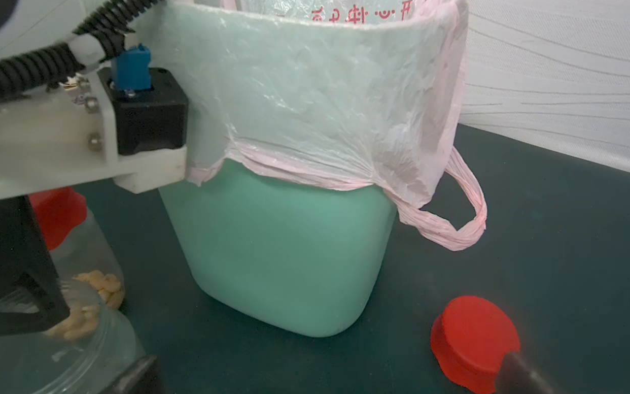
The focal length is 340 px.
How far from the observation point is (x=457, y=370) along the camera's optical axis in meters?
0.29

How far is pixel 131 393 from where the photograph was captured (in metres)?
0.09

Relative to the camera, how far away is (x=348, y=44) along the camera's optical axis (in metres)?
0.14

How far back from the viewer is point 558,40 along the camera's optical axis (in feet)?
1.60

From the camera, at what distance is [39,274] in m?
0.14

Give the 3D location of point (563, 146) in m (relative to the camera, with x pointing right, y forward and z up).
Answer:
(0.427, 0.568, 0.081)

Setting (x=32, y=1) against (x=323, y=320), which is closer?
(x=323, y=320)

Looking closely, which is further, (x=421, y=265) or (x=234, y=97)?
(x=421, y=265)

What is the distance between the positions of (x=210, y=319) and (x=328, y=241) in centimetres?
16.6

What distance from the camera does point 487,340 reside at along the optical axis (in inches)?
11.30

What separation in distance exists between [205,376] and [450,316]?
21.3 cm

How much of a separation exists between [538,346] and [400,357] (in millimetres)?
134

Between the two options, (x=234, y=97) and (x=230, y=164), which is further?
(x=230, y=164)

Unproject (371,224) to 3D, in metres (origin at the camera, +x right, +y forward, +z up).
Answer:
(0.038, 0.229, -0.016)

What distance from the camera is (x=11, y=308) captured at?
0.492ft

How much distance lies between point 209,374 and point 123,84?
239mm

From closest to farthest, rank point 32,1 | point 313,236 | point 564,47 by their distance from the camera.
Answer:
point 313,236, point 564,47, point 32,1

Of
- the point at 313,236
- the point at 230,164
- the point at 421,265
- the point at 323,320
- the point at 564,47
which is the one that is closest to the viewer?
the point at 230,164

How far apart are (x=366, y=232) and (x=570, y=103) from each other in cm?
50.3

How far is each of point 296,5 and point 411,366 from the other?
1.065 ft

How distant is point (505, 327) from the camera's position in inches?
11.59

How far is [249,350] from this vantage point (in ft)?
1.02

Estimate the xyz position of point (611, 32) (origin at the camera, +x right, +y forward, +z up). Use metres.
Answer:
(0.418, 0.455, 0.216)
